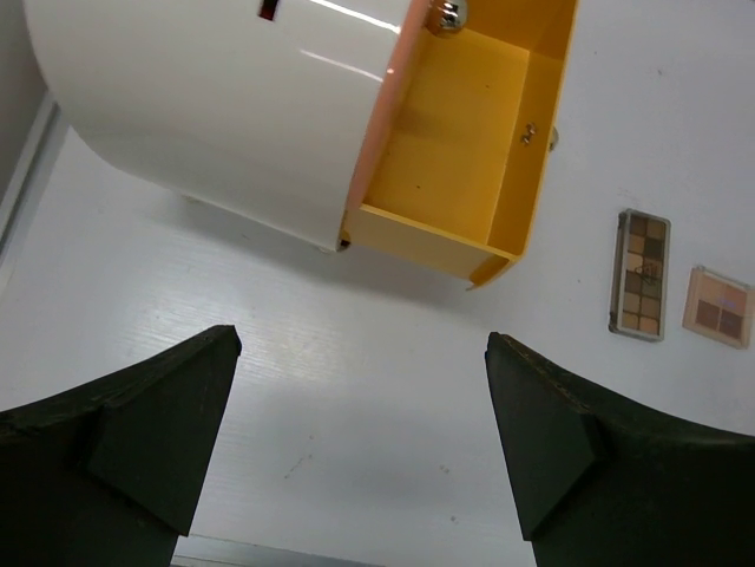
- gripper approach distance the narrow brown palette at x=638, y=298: 20 cm.
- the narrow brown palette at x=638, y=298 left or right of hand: Right.
